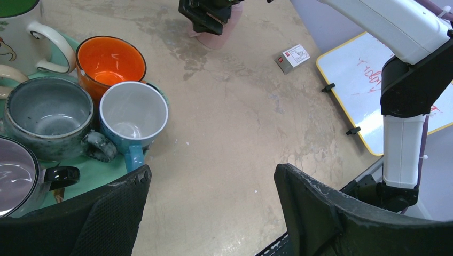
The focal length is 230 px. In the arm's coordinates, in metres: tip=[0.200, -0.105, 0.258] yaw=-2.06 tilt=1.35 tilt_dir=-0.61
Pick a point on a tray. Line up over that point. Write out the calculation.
Tray: pixel (99, 173)
Where the gripper would land: (145, 216)
Error right in the picture ≈ -0.075 m
Error up in the picture ≈ 0.054 m
Picture right, in the arm's axes = (cos(yaw), sin(yaw)) = (cos(-2.06), sin(-2.06)) = (-0.470, -0.883)
Picture up, in the arm's axes = (-sin(yaw), cos(yaw)) = (0.883, -0.470)
Move = error right * picture right + error up * picture up = -0.075 * (-0.470, -0.883) + 0.054 * (0.883, -0.470) = (0.083, 0.041) m
Goal = tip + move = (0.200, -0.105) + (0.083, 0.041) = (0.283, -0.064) m
Length of the move = sqrt(0.083^2 + 0.041^2) = 0.093 m
Lined up already (within 0.02 m)? 0.093 >= 0.02, so no
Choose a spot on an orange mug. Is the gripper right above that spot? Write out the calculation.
Orange mug: pixel (110, 61)
Where the gripper would land: (145, 216)
Error right in the picture ≈ -0.100 m
Error up in the picture ≈ 0.213 m
Picture right, in the arm's axes = (cos(yaw), sin(yaw)) = (cos(-2.06), sin(-2.06)) = (-0.470, -0.883)
Picture up, in the arm's axes = (-sin(yaw), cos(yaw)) = (0.883, -0.470)
Move = error right * picture right + error up * picture up = -0.100 * (-0.470, -0.883) + 0.213 * (0.883, -0.470) = (0.235, -0.012) m
Goal = tip + move = (0.200, -0.105) + (0.235, -0.012) = (0.435, -0.117) m
Length of the move = sqrt(0.235^2 + (-0.012)^2) = 0.235 m
Lined up (within 0.02 m)? 0.235 >= 0.02, so no
